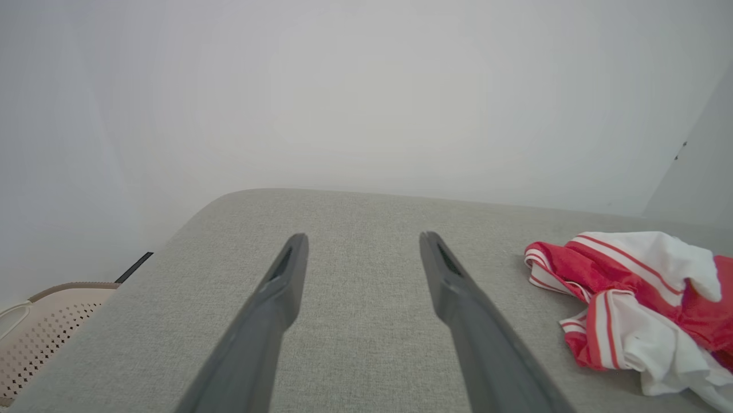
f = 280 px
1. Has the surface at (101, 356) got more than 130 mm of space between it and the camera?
yep
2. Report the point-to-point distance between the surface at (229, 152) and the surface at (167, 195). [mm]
231
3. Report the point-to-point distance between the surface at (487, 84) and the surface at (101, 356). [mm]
691
